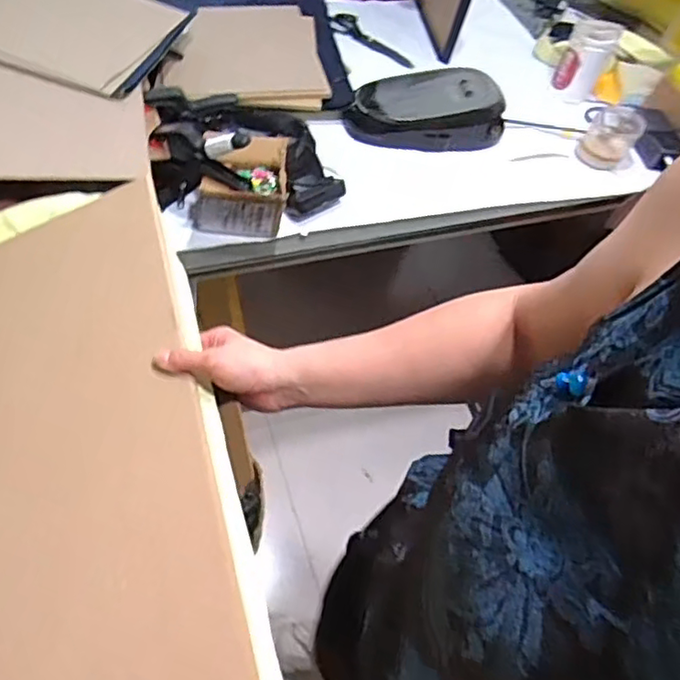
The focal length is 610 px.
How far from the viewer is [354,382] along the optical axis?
0.551 metres

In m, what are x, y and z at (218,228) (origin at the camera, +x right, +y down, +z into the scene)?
(-0.193, -0.176, 0.922)

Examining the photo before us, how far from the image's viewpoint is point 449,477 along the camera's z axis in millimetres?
345

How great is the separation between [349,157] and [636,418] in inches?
38.05

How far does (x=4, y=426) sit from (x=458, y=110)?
37.35 inches

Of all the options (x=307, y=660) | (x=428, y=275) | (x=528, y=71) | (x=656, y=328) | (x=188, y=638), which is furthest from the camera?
(x=428, y=275)

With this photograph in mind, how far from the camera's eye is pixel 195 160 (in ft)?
2.913

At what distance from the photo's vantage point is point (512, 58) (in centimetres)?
140.1

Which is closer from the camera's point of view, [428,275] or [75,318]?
[75,318]

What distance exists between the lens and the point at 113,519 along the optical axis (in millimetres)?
586

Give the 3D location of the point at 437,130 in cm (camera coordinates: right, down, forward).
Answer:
(17.7, -39.2, 112.5)

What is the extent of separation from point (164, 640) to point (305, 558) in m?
0.958

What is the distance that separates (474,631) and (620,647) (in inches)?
2.55

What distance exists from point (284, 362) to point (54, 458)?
10.53 inches

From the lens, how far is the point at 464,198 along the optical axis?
1.234 metres

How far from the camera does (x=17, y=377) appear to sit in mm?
645

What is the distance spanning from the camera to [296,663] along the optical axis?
49.58 inches

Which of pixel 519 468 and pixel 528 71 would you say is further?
pixel 528 71

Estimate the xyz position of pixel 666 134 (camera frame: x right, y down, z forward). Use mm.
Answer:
(600, -394, 1207)

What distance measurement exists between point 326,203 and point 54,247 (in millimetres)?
449

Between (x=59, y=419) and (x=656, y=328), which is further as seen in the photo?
(x=59, y=419)

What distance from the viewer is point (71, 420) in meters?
0.628

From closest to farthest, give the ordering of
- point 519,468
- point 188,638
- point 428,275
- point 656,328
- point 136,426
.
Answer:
point 656,328
point 519,468
point 188,638
point 136,426
point 428,275
